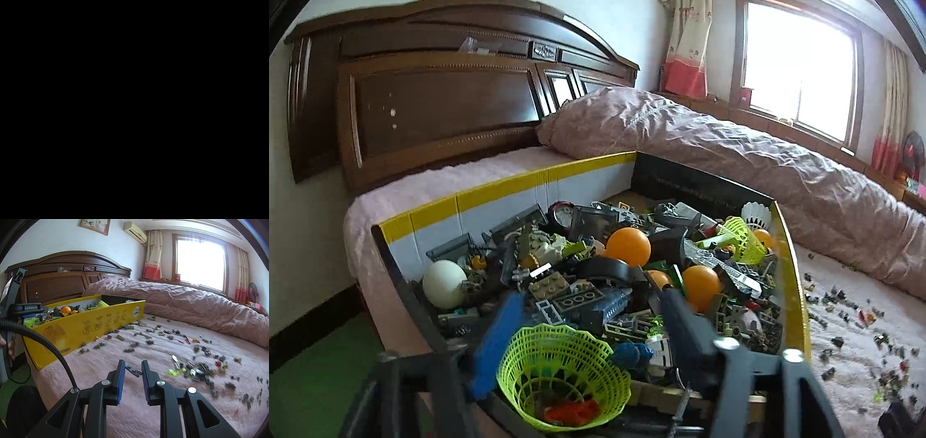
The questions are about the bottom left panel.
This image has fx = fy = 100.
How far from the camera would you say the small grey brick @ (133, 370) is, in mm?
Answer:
120 mm
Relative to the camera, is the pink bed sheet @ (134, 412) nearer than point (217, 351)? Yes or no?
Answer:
yes
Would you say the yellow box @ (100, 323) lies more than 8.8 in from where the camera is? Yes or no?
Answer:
yes
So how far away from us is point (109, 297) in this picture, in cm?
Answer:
58.8 cm
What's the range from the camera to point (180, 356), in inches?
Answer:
8.4 in
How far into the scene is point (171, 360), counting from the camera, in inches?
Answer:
7.9 in
